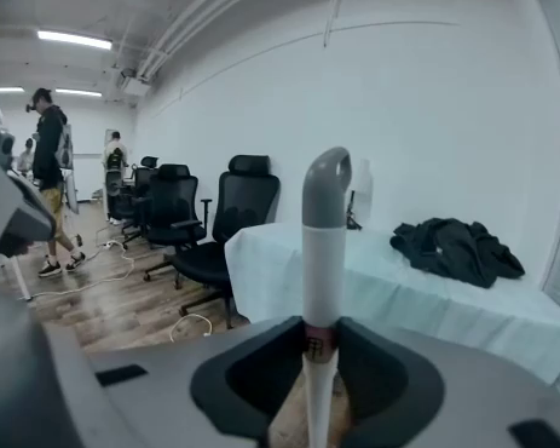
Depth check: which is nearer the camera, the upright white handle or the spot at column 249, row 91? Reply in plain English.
The upright white handle is nearer the lens.
